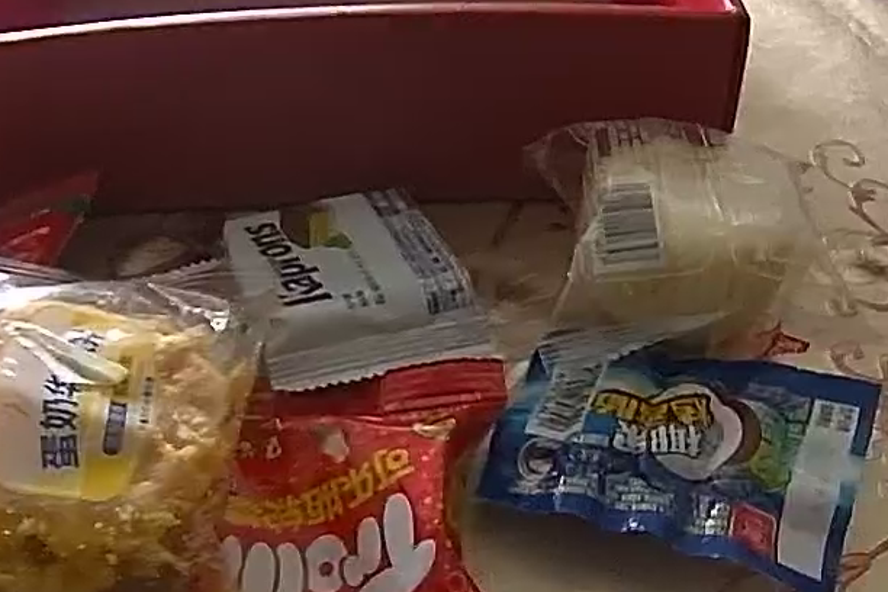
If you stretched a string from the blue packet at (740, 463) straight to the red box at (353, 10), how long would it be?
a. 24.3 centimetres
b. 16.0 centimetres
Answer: b
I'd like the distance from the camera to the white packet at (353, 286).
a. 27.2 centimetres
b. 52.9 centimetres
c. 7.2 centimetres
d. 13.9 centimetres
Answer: a
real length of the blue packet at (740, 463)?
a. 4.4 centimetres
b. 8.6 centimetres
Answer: b
